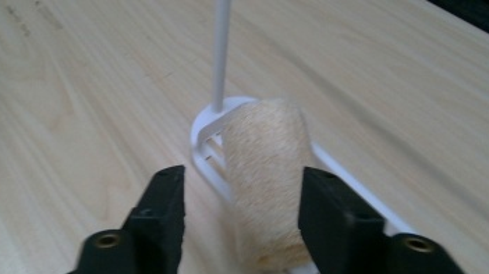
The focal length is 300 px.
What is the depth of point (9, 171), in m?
0.195
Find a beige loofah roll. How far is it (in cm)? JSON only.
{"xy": [268, 150], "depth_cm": 15.0}
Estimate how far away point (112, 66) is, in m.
0.246
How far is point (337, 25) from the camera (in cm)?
28.1
